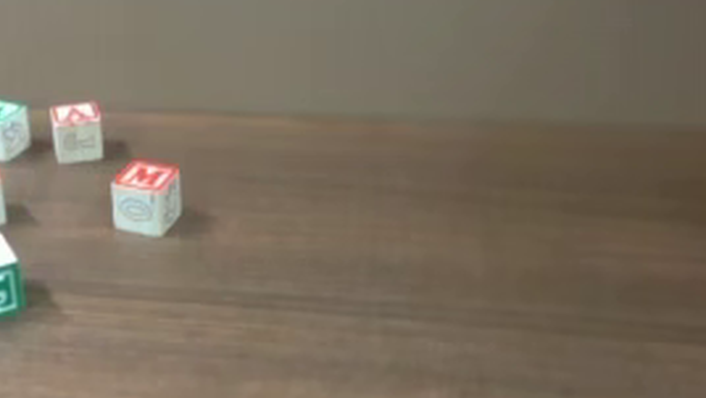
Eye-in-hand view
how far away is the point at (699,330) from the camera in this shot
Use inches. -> Close to 17.4 inches.
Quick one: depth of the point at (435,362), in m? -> That's 0.405 metres.
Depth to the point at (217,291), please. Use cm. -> Estimated at 43.8 centimetres.
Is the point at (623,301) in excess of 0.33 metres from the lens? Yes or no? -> Yes
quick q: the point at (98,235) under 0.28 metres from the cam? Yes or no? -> No
